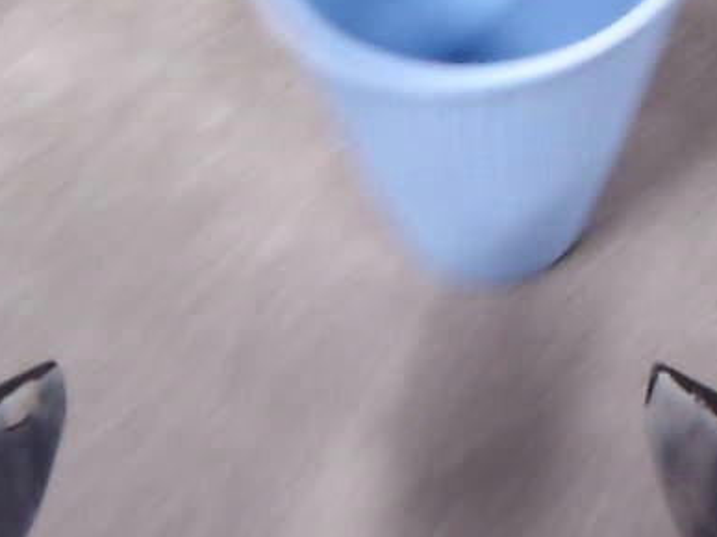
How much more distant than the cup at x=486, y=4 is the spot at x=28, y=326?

approx. 1.4 in

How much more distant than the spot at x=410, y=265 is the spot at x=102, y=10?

approx. 2.6 in

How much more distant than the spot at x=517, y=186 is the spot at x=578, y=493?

approx. 1.5 in

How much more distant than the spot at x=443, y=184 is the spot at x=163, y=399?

approx. 2.6 in

